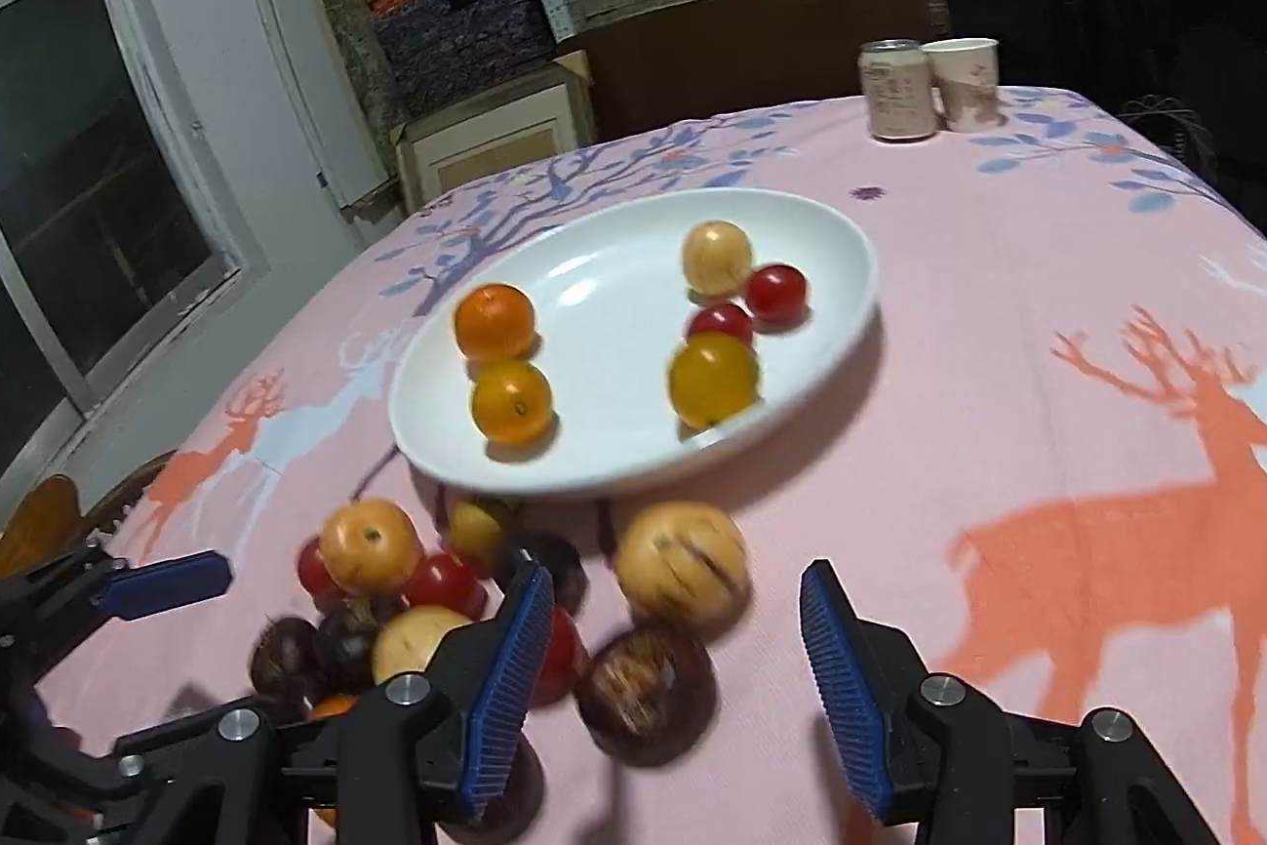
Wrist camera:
What gripper opening do I need for the red tomato at (774, 293), in mm? Reply in plain English. I'd estimate 29 mm.
If I drew a straight line from the dark fruit at (651, 689) to the white plate at (602, 279), how long would it be, in mm? Reply in plain English. Approximately 284 mm.
